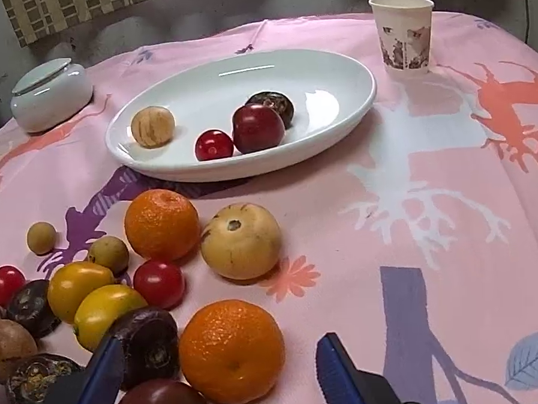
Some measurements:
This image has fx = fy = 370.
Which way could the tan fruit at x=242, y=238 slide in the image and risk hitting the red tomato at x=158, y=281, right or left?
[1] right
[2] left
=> [2]
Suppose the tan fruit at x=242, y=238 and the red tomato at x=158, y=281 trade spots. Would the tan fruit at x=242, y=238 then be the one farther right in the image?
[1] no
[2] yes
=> [1]
